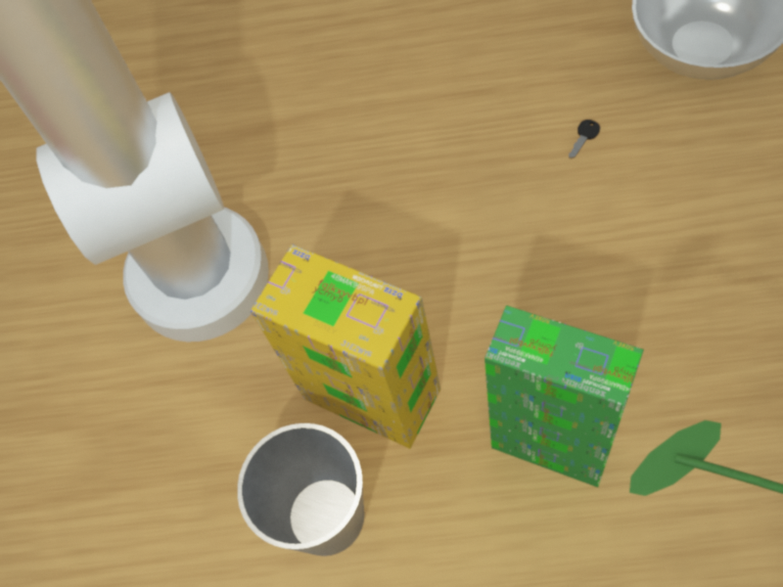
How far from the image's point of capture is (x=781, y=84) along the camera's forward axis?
0.820 m

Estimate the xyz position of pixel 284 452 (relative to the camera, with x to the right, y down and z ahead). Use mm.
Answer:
(-78, 115, 646)

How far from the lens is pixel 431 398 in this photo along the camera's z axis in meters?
0.707

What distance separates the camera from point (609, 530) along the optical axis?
0.662 metres

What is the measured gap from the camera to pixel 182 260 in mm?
702

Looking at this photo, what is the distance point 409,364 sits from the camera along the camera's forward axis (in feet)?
2.001

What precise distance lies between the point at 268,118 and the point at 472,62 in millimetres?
208

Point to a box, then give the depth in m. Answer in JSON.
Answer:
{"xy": [557, 393], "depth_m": 0.537}

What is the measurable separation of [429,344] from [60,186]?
27.7 cm

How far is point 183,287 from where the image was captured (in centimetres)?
73.6

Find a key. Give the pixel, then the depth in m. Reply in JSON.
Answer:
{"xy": [584, 135], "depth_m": 0.817}

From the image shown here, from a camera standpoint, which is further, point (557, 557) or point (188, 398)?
point (188, 398)

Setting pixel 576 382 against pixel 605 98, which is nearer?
pixel 576 382

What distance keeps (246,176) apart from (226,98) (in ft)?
0.329

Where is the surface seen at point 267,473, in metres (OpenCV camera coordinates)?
(-0.090, 0.130, 0.645)

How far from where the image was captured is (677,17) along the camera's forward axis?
2.829ft

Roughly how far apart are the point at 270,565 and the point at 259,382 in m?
0.152

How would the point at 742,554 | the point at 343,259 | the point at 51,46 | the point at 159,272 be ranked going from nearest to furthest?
the point at 51,46, the point at 742,554, the point at 159,272, the point at 343,259

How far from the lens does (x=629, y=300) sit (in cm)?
74.2
